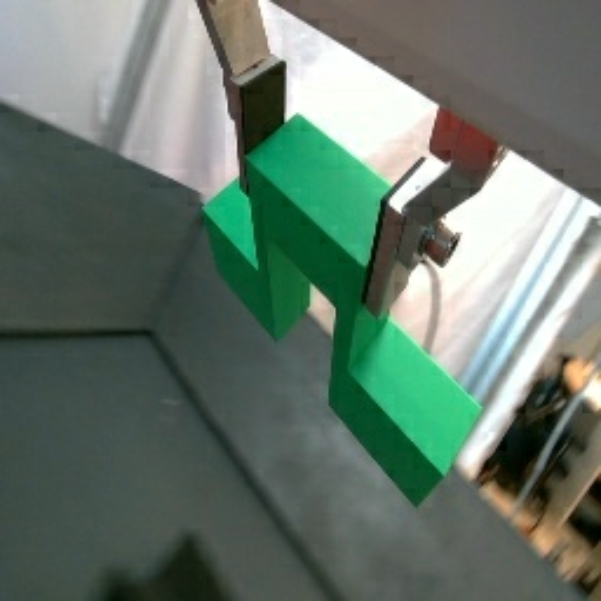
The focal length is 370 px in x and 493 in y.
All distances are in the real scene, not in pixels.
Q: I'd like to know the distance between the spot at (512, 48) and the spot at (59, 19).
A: 104.8 centimeters or so.
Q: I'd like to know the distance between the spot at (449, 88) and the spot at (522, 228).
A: 57.9 centimeters or so.
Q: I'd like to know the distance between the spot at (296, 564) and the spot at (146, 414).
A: 23.0 centimeters or so.
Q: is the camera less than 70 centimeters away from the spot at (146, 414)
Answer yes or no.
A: Yes.
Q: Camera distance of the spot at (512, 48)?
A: Around 5.2 centimeters.
